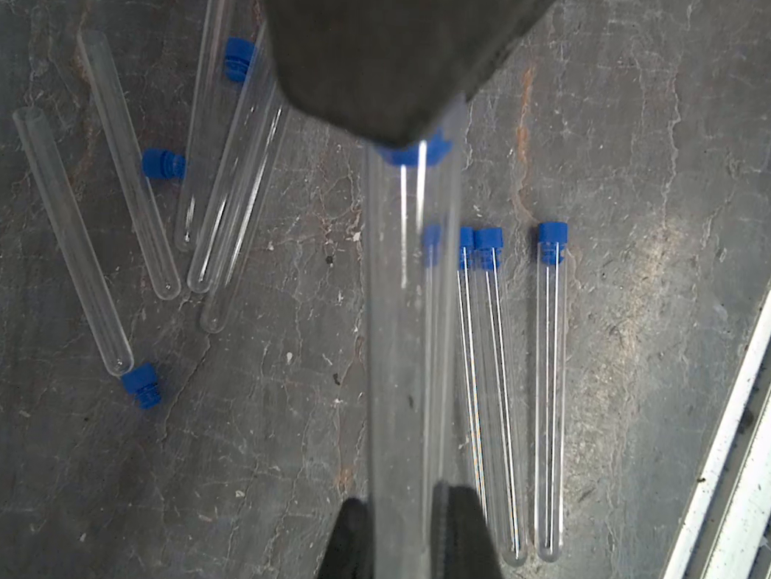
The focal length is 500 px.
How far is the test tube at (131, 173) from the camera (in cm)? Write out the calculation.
Physical span ≈ 15.9 cm
Endpoints: (87, 30), (170, 298)
Span in pixels = √((170 − 87)² + (298 − 30)²) = 281 px
Distance from the camera = focal length × physical span / span in pixels = 500 × 15.9 / 281 = 28.3 cm
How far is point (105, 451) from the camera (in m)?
0.265
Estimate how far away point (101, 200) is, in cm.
28.0
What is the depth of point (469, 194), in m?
0.275
